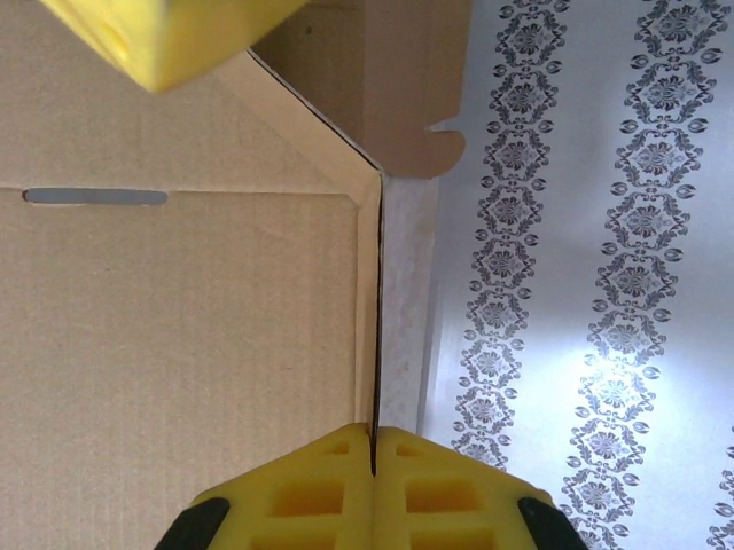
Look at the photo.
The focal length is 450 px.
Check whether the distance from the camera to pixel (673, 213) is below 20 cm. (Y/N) N
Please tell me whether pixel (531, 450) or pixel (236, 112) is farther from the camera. Comparing pixel (531, 450) with pixel (236, 112), the object at greater depth is pixel (531, 450).
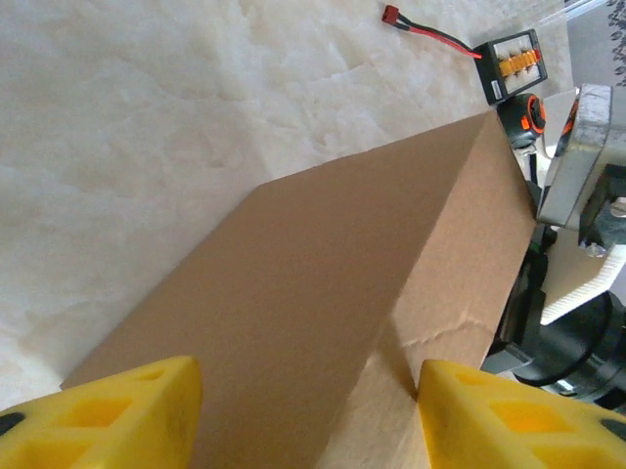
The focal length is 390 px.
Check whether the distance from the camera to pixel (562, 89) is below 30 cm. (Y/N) N
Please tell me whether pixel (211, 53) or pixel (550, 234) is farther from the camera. Comparing pixel (211, 53) with pixel (550, 234), the object at greater depth is pixel (211, 53).
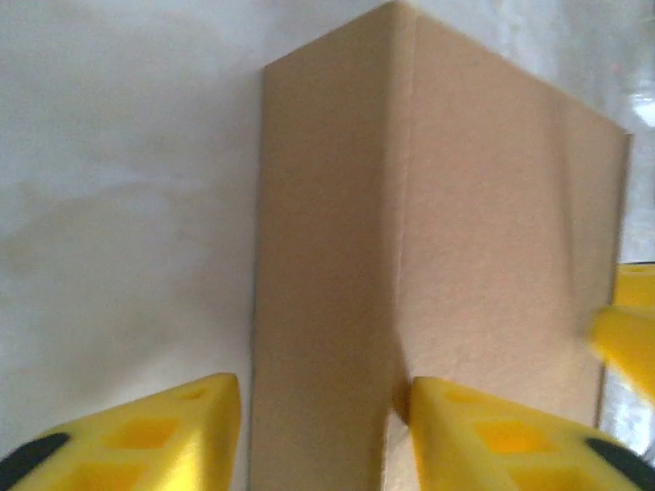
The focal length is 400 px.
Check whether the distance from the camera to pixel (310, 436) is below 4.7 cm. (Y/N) N
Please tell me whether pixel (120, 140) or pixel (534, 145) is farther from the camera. Comparing pixel (120, 140) with pixel (534, 145), the object at greater depth is pixel (534, 145).
